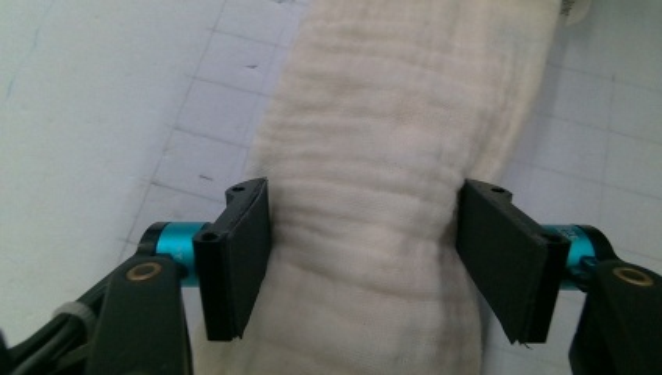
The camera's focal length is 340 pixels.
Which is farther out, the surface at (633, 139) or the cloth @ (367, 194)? The surface at (633, 139) sits farther back.
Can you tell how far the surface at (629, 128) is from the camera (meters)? Around 0.119 m.
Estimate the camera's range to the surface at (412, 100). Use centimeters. Its depth is about 9.5 cm.
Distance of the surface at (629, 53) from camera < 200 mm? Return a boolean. True
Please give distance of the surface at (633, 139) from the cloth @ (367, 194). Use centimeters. It's about 10.2 cm.
